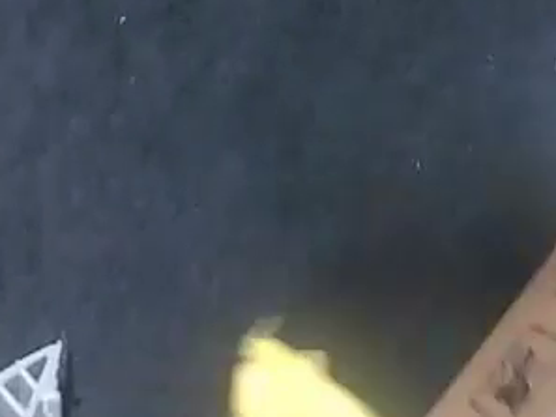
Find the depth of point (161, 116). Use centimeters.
approximately 20.5 centimeters
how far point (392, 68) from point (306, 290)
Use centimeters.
approximately 5.7 centimeters
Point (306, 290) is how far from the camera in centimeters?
approximately 20.9 centimeters
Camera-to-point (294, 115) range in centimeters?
approximately 20.8 centimeters
